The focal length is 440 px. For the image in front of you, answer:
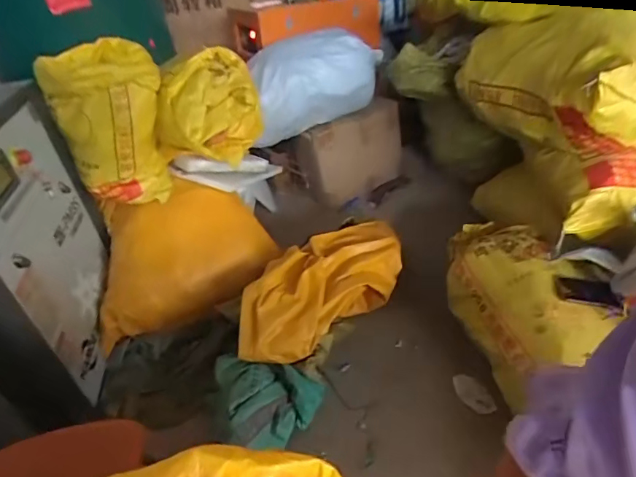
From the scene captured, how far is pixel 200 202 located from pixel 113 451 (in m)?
0.90

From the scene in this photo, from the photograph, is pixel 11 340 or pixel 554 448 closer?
pixel 554 448

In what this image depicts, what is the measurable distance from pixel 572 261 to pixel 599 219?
0.13 metres

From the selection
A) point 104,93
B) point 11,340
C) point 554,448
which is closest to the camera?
point 554,448

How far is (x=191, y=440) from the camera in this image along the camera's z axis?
1279 mm

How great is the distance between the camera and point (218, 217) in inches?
63.56

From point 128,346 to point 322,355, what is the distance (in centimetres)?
62.4

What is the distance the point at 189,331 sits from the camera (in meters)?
1.53

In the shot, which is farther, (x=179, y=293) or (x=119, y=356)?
(x=179, y=293)

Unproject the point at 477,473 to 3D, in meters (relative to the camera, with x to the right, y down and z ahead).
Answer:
(0.409, 0.603, 1.137)

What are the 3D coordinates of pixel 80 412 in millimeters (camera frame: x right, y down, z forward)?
(-621, 455, 1161)

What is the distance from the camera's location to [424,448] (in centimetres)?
119.4

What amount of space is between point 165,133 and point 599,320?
135.9cm

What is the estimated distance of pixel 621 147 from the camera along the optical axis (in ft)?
3.75

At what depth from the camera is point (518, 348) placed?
43.31 inches

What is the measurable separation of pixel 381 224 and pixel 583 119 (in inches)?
26.69

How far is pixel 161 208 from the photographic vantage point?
1.55 m

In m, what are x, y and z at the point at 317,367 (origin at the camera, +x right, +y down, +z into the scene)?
(-0.001, 0.378, 1.302)

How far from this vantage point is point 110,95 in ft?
4.33

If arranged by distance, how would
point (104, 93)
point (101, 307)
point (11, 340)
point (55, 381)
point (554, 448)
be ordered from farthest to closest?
point (101, 307) > point (104, 93) > point (55, 381) > point (11, 340) > point (554, 448)

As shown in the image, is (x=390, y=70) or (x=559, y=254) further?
(x=390, y=70)

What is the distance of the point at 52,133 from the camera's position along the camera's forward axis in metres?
1.39

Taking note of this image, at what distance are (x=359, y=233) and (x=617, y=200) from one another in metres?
0.77
